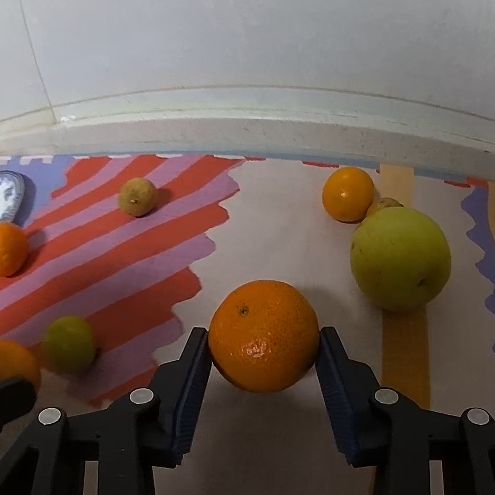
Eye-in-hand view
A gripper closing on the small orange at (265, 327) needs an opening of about 38 mm.
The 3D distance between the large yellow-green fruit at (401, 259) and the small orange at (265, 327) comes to 67 mm.
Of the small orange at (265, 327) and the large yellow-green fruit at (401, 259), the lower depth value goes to the small orange.
